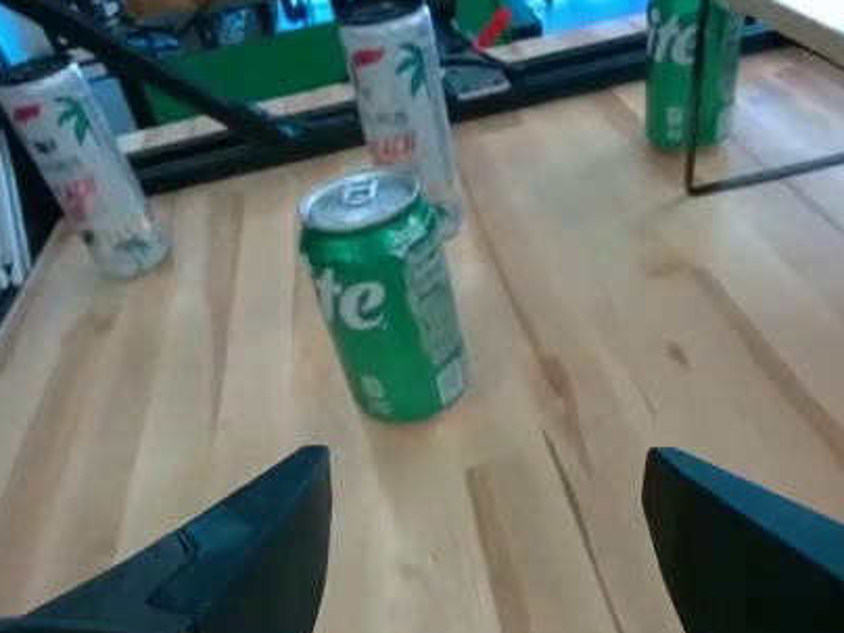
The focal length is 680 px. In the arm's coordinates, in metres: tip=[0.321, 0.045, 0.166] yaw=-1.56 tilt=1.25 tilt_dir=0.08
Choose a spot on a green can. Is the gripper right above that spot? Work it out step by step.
Green can: at (372, 245)
Where the gripper would land: below the image
Gap right in the image: about -0.052 m
Gap up in the image: about 0.184 m
Image right, in the arm's axes = (cos(yaw), sin(yaw)) = (cos(-1.56), sin(-1.56)) = (0.011, -1.000)
Image up, in the arm's axes = (-sin(yaw), cos(yaw)) = (1.000, 0.011)
Move = gap right * image right + gap up * image up = -0.052 * (0.011, -1.000) + 0.184 * (1.000, 0.011) = (0.183, 0.054) m
Target = tip + move = (0.321, 0.045) + (0.183, 0.054) = (0.504, 0.099) m
Length of the move = sqrt(0.183^2 + 0.054^2) = 0.191 m
Lined up (within 0.02 m)? 0.191 >= 0.02, so no
